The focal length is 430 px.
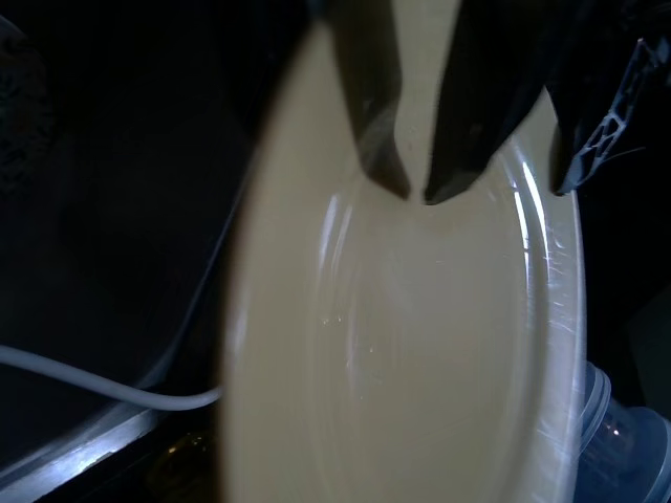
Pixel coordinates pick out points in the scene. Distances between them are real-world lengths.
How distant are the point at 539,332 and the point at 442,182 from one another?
129mm

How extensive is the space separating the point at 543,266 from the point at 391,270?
12.4 centimetres

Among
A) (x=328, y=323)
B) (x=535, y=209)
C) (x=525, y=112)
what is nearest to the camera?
(x=525, y=112)

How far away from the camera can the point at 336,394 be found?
0.095 m

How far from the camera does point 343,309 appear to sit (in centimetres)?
10.1

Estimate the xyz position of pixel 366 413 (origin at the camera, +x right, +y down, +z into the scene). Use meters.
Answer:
(0.008, 0.041, 0.105)

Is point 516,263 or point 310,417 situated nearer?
point 310,417

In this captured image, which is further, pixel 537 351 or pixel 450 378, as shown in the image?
pixel 537 351

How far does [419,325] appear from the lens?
117 millimetres

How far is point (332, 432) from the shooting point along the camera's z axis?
0.093 metres

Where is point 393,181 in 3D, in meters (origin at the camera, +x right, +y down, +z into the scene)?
(0.016, -0.018, 0.118)

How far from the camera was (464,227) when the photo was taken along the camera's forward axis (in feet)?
0.448

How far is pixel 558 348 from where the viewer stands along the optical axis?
190mm

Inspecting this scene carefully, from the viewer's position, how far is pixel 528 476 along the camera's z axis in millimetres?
172

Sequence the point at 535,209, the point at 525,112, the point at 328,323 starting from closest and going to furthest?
the point at 525,112 → the point at 328,323 → the point at 535,209

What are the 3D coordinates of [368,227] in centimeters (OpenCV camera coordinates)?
(1.0, -0.6, 12.6)

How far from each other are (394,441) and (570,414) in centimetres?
9.9

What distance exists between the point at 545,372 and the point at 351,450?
11.2 centimetres

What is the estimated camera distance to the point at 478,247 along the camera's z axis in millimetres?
146

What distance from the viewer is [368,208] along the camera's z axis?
0.121 metres

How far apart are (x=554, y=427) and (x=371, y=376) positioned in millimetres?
112

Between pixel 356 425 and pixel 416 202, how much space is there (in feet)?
0.207

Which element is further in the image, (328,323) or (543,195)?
(543,195)
